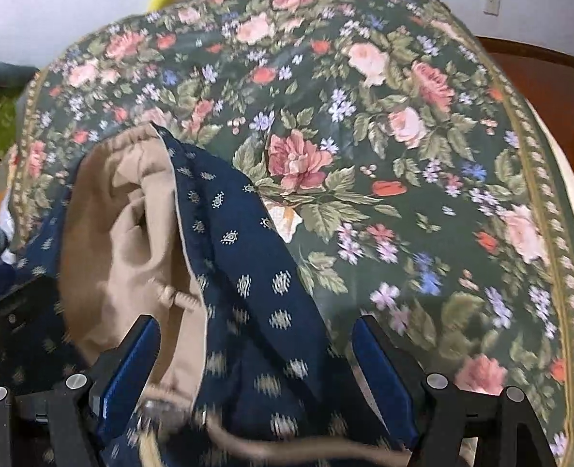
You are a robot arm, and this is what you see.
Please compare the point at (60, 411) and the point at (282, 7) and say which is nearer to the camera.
The point at (60, 411), it seems.
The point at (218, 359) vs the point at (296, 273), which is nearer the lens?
It looks like the point at (218, 359) is nearer.
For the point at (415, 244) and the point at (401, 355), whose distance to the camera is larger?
The point at (415, 244), by depth.
